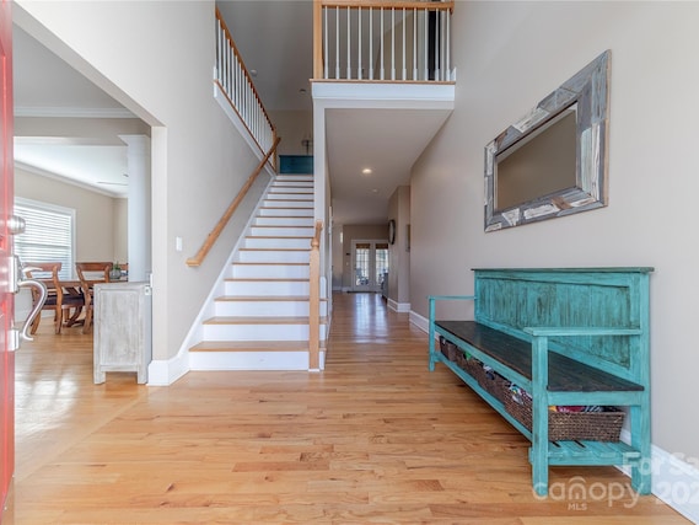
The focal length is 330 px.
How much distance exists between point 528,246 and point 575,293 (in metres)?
0.55

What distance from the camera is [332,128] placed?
154 inches

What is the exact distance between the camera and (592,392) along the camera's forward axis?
1.30m

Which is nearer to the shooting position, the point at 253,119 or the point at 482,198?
the point at 482,198

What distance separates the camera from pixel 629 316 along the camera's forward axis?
4.49 feet

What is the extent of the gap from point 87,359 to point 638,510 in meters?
4.20

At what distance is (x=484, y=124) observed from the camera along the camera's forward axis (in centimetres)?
277

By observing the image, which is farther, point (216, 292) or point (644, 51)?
point (216, 292)

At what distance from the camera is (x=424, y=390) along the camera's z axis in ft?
7.84

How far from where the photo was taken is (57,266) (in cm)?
460

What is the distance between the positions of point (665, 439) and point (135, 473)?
2263 mm

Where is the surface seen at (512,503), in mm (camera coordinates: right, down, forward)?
(653, 959, 1285)

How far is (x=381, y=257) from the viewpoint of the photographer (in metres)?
12.5

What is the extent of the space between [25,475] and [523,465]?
7.45ft

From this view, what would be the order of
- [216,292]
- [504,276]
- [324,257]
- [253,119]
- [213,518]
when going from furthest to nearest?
1. [253,119]
2. [324,257]
3. [216,292]
4. [504,276]
5. [213,518]

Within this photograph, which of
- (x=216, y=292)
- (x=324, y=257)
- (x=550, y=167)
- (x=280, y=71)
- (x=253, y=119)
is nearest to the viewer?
(x=550, y=167)

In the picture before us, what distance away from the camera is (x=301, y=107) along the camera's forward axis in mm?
8442

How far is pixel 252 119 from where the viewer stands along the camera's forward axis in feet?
17.2

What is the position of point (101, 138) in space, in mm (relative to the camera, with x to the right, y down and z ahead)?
(-2960, -1485, 3965)

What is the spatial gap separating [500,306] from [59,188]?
8.46 meters

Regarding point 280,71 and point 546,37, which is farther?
point 280,71

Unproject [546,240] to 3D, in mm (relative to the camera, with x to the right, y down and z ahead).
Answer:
(1218, -137, 1989)

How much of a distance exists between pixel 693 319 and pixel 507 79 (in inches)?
80.0
